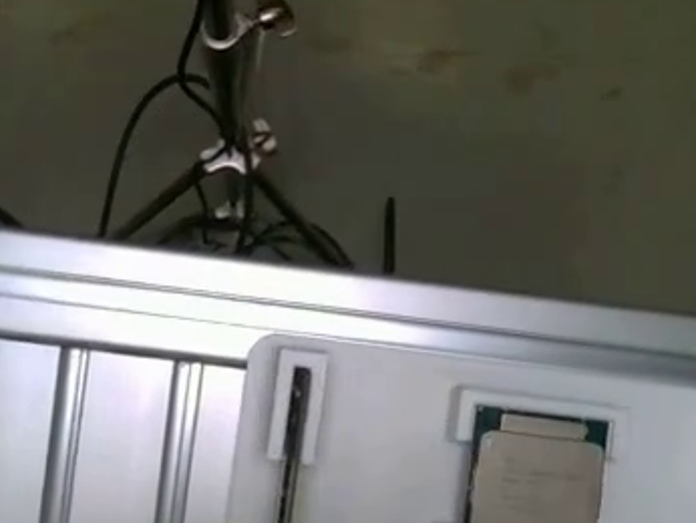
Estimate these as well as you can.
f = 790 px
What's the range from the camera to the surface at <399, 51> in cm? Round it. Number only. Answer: 120
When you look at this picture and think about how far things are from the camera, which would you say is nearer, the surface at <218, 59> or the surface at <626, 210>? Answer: surface at <218, 59>
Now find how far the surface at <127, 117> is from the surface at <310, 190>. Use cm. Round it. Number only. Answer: 28
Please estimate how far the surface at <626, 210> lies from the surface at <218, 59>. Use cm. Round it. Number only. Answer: 87
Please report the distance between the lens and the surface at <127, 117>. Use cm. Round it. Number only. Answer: 113
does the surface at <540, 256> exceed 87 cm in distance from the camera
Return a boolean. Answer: True
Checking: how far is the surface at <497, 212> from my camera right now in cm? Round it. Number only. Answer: 118
